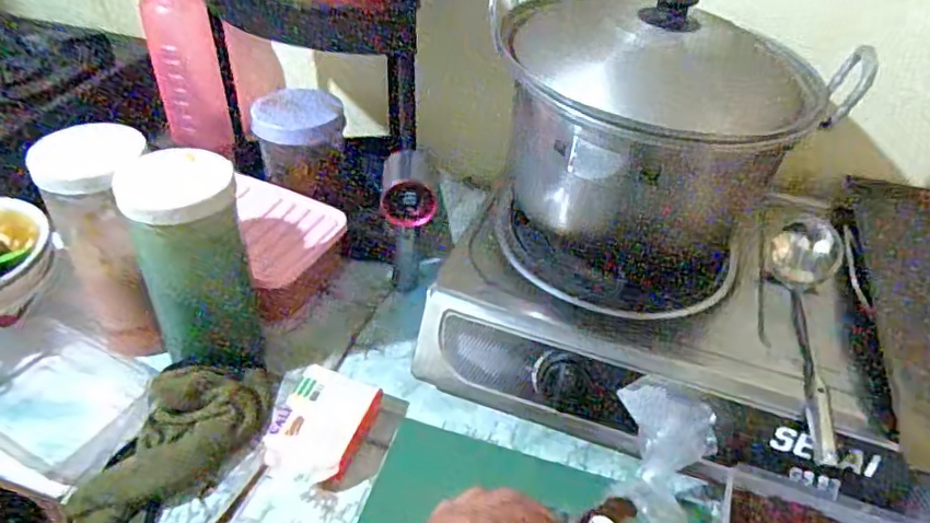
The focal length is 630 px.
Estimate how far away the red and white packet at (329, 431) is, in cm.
56.1
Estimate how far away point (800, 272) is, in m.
0.520
